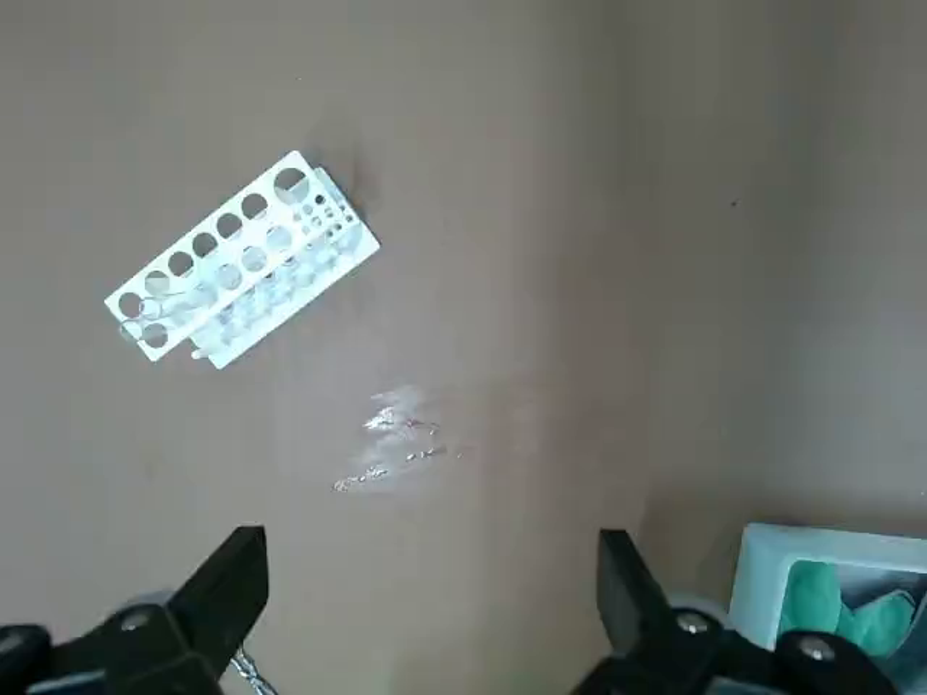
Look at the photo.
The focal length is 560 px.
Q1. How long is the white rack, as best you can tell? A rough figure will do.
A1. Probably 238 mm.

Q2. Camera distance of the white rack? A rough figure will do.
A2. 485 mm, roughly.

